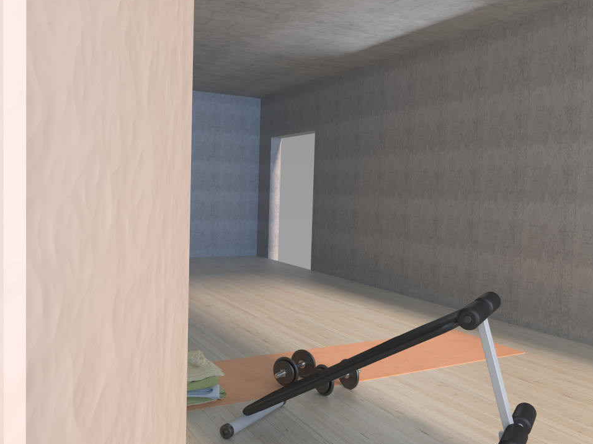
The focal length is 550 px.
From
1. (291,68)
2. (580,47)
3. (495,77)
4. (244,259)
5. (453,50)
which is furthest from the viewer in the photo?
(244,259)

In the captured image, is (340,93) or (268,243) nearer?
(340,93)

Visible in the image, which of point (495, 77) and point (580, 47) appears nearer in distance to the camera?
point (580, 47)

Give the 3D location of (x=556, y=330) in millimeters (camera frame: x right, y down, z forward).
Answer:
(2182, 913, 4630)

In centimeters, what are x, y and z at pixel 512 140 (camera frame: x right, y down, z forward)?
(197, -74, 502)

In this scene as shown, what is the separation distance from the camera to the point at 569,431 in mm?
2735

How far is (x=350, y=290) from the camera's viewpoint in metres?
6.55

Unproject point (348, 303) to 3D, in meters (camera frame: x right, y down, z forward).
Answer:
(0.55, 0.85, 5.77)

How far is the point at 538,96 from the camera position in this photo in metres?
4.78

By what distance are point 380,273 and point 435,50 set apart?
2633 mm

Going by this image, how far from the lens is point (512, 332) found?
4.72 meters

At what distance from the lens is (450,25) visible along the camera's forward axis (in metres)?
5.20

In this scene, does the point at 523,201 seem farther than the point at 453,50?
No

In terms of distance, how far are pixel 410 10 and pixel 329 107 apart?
2955 mm

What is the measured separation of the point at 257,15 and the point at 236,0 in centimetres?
41

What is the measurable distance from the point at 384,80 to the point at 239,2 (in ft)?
8.03

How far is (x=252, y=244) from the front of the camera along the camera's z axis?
9.74 metres

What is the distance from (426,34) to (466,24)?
1.49ft

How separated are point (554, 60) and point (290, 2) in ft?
7.49

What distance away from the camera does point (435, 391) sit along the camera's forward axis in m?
3.24

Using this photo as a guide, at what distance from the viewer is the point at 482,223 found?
17.5 ft

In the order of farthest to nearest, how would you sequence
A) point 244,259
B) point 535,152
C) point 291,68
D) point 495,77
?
point 244,259 → point 291,68 → point 495,77 → point 535,152

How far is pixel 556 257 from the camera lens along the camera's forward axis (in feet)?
15.2
